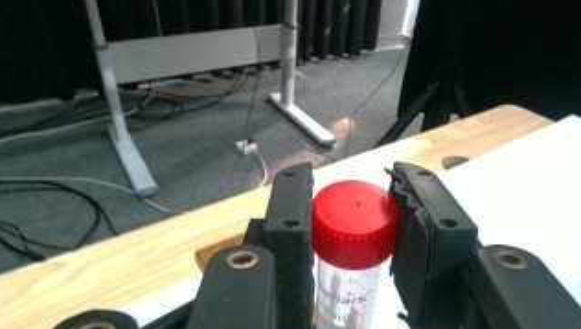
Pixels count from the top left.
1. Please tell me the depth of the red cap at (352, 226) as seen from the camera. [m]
approximately 0.090m
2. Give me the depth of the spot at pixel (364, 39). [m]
approximately 2.610m
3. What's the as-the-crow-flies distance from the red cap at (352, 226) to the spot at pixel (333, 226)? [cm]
approximately 0.4cm
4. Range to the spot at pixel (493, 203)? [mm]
approximately 397mm
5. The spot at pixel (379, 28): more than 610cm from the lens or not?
no
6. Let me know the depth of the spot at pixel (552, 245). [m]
approximately 0.348m
